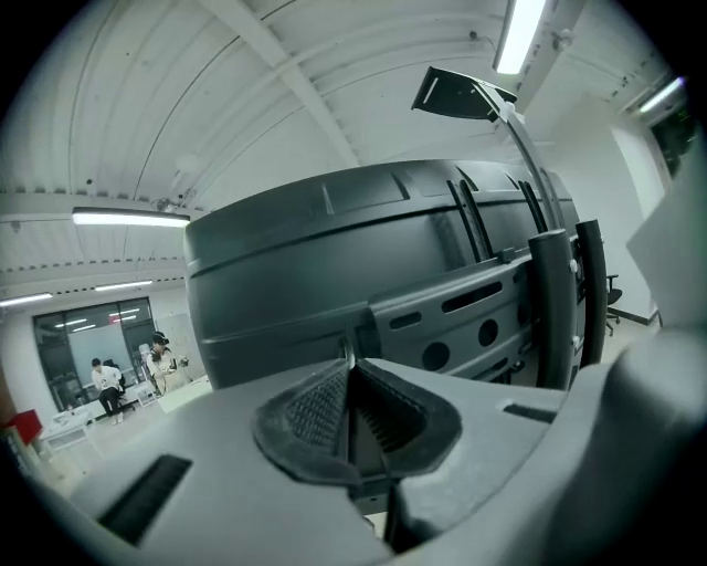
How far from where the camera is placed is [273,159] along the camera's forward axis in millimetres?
1419

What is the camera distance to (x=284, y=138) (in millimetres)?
1209

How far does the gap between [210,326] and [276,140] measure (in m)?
1.770

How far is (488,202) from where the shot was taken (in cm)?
24.8

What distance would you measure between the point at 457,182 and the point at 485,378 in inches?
10.65

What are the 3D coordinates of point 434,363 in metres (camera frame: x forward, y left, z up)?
(0.140, -0.079, -0.078)

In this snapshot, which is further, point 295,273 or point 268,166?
point 268,166

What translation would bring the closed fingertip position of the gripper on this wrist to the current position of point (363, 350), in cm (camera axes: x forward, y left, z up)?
(9.9, -0.8, -3.8)

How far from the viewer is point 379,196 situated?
0.811ft

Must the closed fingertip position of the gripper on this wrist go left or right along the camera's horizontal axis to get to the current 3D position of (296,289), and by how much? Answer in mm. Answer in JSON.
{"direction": "left", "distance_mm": 84}

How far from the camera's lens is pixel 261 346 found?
0.216 m

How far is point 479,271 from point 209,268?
0.382 meters

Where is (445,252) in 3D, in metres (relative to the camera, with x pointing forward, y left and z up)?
(0.235, -0.144, 0.045)

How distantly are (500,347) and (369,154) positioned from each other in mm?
2198

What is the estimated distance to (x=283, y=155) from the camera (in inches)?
55.28

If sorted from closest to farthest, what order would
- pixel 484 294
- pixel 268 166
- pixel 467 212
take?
1. pixel 484 294
2. pixel 467 212
3. pixel 268 166

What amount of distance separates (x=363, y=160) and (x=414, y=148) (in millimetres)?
648

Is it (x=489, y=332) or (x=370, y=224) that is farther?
(x=370, y=224)

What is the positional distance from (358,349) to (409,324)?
0.318 ft

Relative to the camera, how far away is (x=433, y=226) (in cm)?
24.0

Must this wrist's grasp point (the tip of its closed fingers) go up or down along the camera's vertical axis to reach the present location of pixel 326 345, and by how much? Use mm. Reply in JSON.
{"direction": "down", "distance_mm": 33}

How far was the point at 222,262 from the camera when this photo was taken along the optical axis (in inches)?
9.00

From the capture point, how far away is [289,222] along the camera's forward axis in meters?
0.237

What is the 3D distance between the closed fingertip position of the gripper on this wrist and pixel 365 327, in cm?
10.7

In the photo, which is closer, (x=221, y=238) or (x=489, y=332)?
(x=489, y=332)

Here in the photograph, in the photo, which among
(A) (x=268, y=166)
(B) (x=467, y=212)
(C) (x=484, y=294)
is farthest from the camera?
(A) (x=268, y=166)

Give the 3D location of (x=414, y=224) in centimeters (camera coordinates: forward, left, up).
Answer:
(24.0, -9.7, 8.7)
